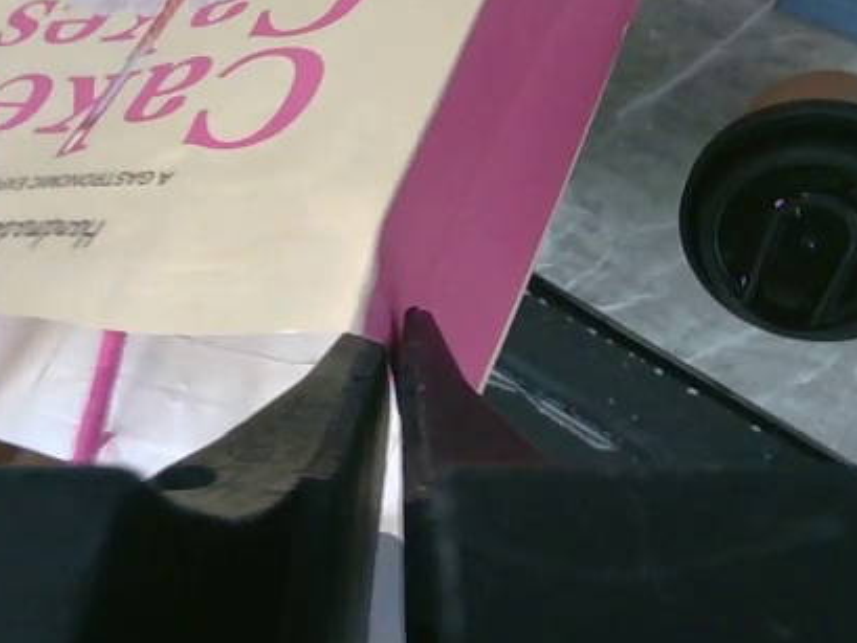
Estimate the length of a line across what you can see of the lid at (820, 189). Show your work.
Physical size: about 8.3 cm
Edges: (820, 101), (820, 340)
Size in pixels = 340 - 101 = 239 px
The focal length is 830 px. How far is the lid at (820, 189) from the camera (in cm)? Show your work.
Distance from the camera = focal length * physical size / size in pixels = 830 * 8.3 / 239 = 28.8 cm
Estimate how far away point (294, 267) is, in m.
0.139
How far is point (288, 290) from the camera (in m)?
0.136
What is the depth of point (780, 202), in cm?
27.2
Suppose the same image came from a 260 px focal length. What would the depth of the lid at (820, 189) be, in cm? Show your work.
Distance from the camera = focal length * physical size / size in pixels = 260 * 8.3 / 239 = 9.0 cm
